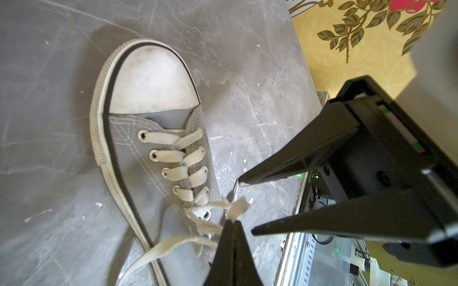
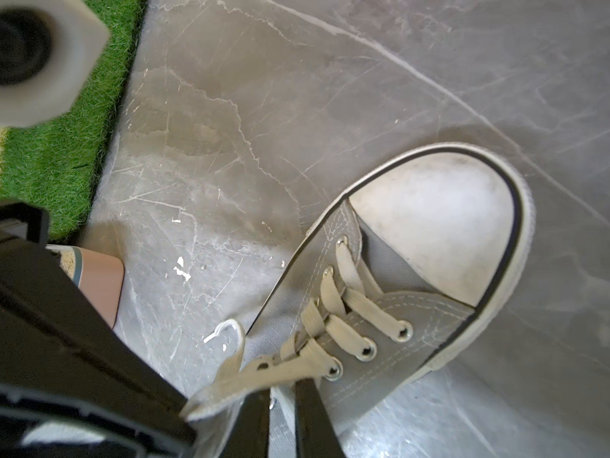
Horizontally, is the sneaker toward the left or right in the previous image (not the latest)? left
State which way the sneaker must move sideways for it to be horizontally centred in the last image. left
